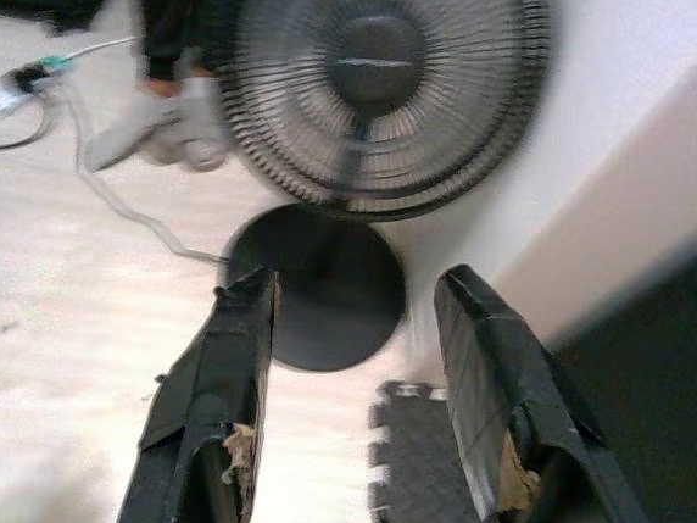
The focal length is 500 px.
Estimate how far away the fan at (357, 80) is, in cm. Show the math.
Actual size ≈ 31.2 cm
Edges: (221, 80), (541, 80)
Apparent size = 541 - 221 = 320 px
Distance = focal length × actual size / apparent size = 500 × 31.2 / 320 = 48.8 cm
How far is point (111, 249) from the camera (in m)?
0.878
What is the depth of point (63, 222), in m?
0.897
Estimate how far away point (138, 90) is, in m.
1.116
